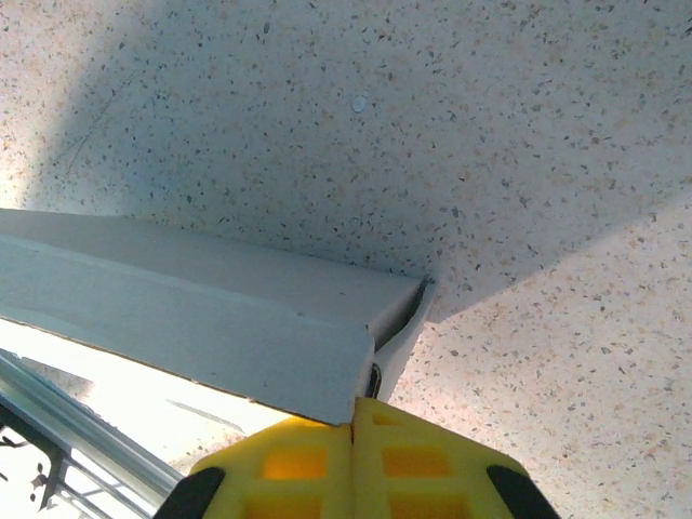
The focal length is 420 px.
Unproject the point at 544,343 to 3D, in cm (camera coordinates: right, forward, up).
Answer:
(9.8, 21.0, -4.0)

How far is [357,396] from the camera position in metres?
0.085

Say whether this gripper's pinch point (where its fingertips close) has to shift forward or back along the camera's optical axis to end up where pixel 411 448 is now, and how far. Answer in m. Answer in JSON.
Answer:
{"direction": "back", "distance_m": 0.022}

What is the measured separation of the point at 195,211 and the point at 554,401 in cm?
22.6

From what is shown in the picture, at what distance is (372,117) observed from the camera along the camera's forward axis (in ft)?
0.695

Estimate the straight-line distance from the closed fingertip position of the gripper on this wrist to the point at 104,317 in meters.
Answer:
0.065

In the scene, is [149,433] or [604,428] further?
[149,433]

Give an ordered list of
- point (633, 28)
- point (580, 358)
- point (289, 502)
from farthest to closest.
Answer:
point (580, 358)
point (633, 28)
point (289, 502)

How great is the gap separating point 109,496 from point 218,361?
0.340 meters

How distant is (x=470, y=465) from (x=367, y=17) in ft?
0.671

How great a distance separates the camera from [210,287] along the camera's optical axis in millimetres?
102

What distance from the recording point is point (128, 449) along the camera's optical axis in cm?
31.9

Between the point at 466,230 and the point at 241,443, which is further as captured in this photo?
the point at 466,230

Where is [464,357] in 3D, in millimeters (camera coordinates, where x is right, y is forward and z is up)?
(62, 223, -49)

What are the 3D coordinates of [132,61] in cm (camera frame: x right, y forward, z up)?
(-12.7, 24.7, 11.9)

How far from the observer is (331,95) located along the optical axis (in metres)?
0.216

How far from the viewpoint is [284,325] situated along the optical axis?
0.298 feet

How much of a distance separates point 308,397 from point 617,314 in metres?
0.176

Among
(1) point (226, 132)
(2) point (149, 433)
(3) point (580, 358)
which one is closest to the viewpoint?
(3) point (580, 358)

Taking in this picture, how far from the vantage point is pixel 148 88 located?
24.7 centimetres

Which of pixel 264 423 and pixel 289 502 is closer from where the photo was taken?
pixel 289 502

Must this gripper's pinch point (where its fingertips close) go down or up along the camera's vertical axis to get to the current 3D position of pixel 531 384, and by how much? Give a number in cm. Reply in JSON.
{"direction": "down", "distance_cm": 2.7}

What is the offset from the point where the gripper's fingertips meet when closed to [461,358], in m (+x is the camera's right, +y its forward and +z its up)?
(0.059, 0.131, -0.016)

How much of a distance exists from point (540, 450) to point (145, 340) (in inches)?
8.28

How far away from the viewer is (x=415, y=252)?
0.720 feet

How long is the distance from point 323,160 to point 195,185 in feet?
0.273

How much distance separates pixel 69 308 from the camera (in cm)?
10.5
